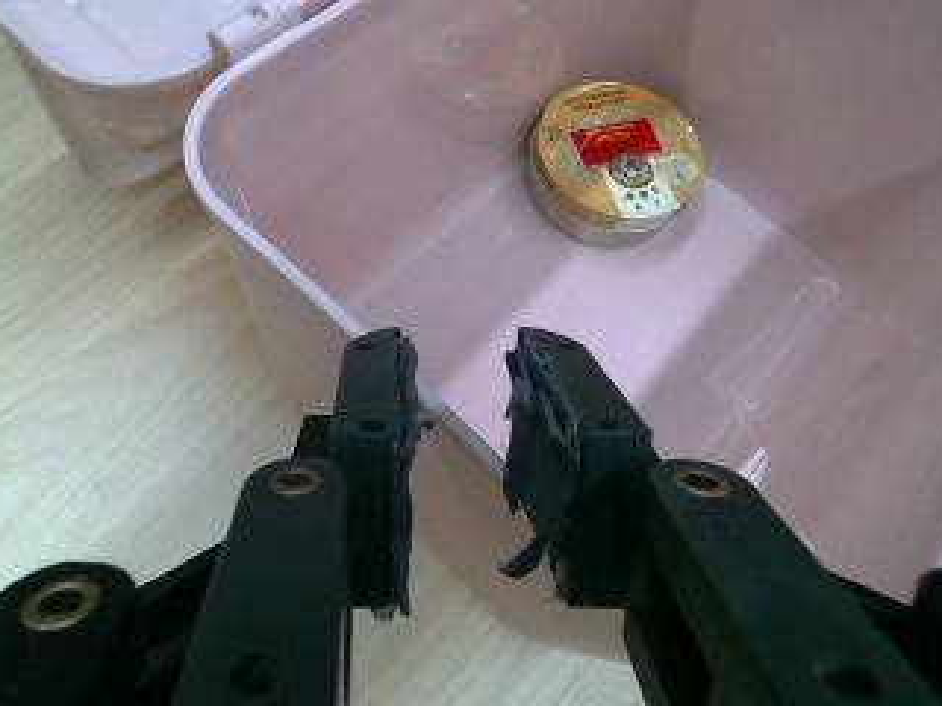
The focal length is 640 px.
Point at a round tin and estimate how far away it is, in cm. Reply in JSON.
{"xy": [616, 163], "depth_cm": 25.7}
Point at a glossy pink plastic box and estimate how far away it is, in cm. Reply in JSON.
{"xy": [808, 327], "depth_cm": 26.2}
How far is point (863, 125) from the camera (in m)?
0.23
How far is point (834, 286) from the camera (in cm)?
26.9
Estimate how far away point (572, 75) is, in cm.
27.3
